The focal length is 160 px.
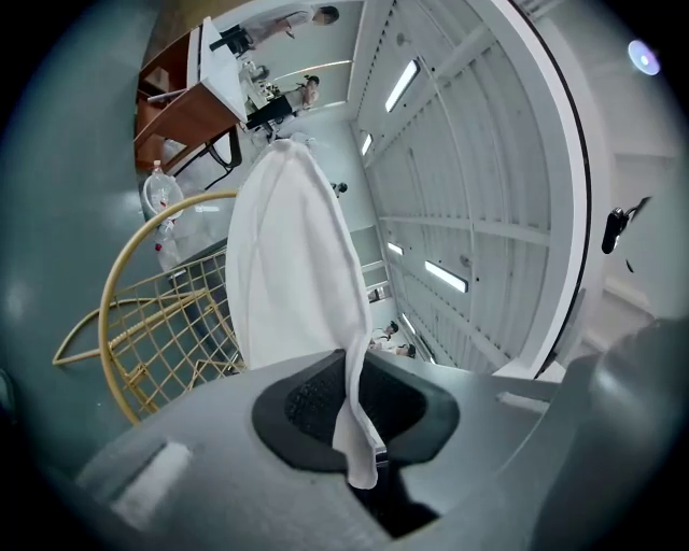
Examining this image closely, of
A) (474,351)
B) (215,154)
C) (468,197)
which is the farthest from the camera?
(474,351)

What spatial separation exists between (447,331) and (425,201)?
9.708 feet

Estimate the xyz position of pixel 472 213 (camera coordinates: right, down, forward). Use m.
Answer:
(1.668, -0.771, 1.778)

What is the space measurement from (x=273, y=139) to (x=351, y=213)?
3.177m

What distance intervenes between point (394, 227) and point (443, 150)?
3.078 m

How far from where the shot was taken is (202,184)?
3.724ft

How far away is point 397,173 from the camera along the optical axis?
11.354 ft

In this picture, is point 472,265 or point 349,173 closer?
point 472,265

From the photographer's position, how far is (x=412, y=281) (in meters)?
4.629

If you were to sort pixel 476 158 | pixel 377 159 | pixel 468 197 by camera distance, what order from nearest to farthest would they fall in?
pixel 476 158, pixel 468 197, pixel 377 159

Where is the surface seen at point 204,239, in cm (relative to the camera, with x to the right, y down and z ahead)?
(-120.7, -27.5, 111.6)

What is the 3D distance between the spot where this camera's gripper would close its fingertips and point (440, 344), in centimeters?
493.3

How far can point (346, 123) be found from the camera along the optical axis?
439.6cm

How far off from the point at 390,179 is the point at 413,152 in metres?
1.485

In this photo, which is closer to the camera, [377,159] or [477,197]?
[477,197]

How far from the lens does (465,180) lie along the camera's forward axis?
166.2cm

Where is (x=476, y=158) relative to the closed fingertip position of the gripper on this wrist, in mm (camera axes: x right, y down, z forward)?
(1495, -1360, 1242)

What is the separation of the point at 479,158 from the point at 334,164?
4525 millimetres

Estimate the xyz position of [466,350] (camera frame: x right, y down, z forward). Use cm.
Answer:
(244.8, 160.1, 267.8)

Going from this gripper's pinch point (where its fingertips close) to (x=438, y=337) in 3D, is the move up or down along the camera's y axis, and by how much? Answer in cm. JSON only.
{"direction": "down", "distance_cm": 173.2}

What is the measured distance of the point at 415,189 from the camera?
9.969 ft

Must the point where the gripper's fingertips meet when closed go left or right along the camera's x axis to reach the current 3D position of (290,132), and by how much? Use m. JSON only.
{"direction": "left", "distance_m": 1.780}

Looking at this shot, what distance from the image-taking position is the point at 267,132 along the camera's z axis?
329.5 cm

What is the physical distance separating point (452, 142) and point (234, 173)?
2931mm

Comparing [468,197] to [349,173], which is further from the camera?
[349,173]

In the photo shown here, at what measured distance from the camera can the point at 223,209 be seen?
145.3 centimetres

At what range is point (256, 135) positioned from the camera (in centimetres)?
268.2
